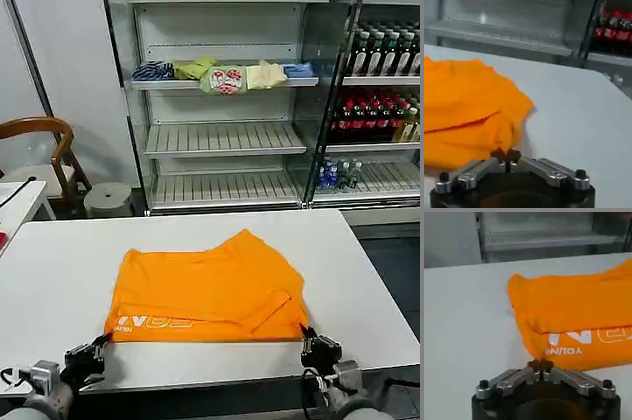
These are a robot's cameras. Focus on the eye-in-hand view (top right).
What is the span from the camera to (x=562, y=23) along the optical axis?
5.116 feet

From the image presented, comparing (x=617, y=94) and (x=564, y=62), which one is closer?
(x=617, y=94)

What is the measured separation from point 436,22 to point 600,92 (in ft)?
4.187

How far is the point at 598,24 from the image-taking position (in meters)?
1.144

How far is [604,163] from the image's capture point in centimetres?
29.1

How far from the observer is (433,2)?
1.438m

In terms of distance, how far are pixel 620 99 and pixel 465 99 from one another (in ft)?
1.202

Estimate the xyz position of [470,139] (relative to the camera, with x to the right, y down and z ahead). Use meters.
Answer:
(-0.076, 0.047, 0.270)

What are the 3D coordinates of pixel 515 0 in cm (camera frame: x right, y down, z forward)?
(-9.1, -72.6, 147.5)

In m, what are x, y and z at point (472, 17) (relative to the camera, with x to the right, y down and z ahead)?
(-0.410, -0.641, 1.514)

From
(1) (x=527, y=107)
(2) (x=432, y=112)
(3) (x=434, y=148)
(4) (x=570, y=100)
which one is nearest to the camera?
(3) (x=434, y=148)

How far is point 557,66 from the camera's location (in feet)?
2.199

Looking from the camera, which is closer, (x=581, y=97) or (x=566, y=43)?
(x=581, y=97)

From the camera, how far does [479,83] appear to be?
0.434m

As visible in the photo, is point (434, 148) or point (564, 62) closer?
point (434, 148)

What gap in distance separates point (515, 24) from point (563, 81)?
1.133m

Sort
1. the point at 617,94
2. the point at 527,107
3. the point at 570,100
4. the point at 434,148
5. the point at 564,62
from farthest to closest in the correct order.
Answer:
1. the point at 564,62
2. the point at 617,94
3. the point at 570,100
4. the point at 527,107
5. the point at 434,148

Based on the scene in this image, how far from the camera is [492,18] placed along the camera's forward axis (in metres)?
1.522

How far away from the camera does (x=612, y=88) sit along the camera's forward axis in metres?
0.586

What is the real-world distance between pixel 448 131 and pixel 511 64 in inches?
14.64

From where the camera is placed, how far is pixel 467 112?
32.1 centimetres

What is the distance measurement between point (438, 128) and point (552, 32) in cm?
145.2
